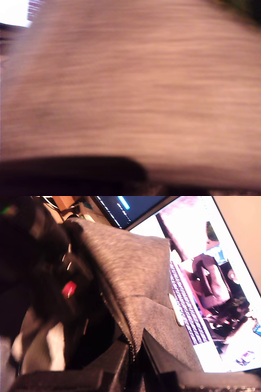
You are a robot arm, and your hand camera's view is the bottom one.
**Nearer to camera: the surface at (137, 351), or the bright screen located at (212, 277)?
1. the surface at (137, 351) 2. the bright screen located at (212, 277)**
1.

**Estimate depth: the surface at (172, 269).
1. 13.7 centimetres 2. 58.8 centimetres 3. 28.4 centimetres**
2.

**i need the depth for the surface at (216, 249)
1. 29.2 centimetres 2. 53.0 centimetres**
2.

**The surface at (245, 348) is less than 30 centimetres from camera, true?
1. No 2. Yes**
1.

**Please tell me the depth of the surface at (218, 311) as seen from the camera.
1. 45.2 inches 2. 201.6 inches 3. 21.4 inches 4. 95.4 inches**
3.

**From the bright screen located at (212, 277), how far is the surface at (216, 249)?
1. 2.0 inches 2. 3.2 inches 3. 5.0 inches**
2.

